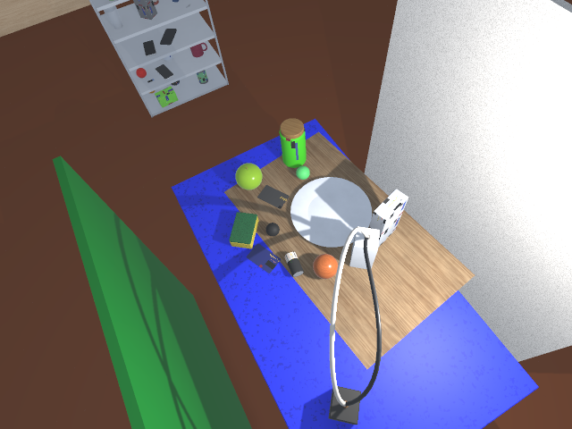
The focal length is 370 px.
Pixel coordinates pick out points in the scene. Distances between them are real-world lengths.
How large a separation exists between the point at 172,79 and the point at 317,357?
213.3 centimetres

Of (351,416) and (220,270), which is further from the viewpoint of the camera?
(220,270)

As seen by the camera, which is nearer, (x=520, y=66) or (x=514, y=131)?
(x=520, y=66)

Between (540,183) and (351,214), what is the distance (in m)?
0.482

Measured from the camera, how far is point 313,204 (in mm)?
1124

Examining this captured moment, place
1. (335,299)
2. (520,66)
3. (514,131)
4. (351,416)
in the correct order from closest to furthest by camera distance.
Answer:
(335,299)
(351,416)
(520,66)
(514,131)

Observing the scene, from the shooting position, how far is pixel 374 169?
1717 mm

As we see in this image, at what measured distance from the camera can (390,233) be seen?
3.426 ft

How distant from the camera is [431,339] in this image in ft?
3.010

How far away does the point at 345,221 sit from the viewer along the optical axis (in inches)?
42.85

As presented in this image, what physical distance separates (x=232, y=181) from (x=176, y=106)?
1.676 meters

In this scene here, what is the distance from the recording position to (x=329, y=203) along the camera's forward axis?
1122 millimetres

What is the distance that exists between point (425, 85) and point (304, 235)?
0.601 metres

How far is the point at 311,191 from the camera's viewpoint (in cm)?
113.9

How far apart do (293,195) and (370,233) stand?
315 mm

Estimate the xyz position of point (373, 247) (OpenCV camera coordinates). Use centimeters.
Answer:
(21.0, 7.9, 90.0)

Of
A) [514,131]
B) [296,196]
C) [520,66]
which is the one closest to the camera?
[520,66]

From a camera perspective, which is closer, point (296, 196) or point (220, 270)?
point (220, 270)

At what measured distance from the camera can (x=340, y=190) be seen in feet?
3.730

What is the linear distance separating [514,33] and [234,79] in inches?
85.33

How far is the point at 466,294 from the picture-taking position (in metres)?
1.513

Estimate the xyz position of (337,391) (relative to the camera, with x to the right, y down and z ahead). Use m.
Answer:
(0.103, 0.356, 0.749)

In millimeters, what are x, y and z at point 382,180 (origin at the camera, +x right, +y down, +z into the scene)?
(441, -156, 1695)
